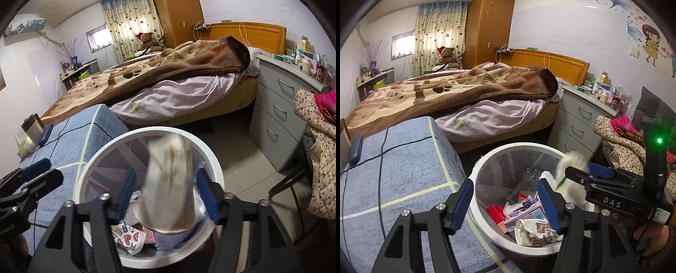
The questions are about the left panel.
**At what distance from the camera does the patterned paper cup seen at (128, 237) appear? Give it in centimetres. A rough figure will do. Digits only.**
12

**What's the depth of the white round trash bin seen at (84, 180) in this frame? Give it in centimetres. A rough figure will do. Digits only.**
19

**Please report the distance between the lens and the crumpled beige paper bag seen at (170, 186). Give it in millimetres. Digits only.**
108

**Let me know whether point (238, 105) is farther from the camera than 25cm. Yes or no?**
Yes.

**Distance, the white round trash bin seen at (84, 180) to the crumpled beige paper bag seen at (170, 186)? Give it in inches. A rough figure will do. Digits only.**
7

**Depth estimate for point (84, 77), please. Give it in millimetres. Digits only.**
1847

